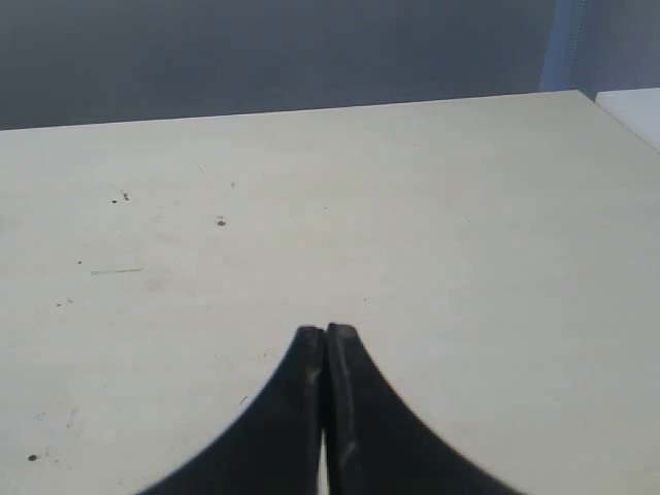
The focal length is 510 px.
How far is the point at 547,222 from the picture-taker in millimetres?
441

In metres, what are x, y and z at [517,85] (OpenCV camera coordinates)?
(0.327, -0.247, 0.889)

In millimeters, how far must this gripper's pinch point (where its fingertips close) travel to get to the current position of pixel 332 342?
17

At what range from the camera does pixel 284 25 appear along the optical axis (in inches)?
32.75

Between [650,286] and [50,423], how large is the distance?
41.1cm

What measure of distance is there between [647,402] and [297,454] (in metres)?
0.30

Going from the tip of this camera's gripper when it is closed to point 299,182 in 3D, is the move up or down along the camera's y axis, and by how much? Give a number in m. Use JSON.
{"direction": "up", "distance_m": 0.078}

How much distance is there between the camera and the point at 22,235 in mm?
462

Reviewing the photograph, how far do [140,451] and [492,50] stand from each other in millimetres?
803

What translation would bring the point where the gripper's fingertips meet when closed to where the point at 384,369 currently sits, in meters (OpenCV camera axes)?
(0.036, 0.058, 0.203)

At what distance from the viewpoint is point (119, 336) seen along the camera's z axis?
0.36m

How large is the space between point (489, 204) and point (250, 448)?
43.0 cm

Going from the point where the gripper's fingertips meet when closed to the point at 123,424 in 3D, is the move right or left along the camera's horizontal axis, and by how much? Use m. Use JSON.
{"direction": "left", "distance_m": 0.120}

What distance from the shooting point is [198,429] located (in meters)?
0.30

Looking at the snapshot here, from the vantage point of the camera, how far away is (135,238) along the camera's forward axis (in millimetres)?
450

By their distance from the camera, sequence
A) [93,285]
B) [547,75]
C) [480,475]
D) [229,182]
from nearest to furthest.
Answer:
[480,475] → [93,285] → [229,182] → [547,75]

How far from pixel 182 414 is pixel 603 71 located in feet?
2.30

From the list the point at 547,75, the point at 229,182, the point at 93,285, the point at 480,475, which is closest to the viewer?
the point at 480,475

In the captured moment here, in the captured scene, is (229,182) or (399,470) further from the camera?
(229,182)

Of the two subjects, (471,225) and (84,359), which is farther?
(471,225)

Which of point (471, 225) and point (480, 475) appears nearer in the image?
point (480, 475)

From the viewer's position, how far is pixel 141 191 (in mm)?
514

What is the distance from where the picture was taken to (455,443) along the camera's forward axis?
0.28 meters

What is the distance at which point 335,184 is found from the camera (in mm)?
509

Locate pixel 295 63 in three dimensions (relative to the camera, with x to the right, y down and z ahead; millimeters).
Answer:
(-57, -280, 868)

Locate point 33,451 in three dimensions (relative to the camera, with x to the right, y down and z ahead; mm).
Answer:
(-166, 126, 288)

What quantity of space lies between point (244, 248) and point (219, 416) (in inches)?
6.32
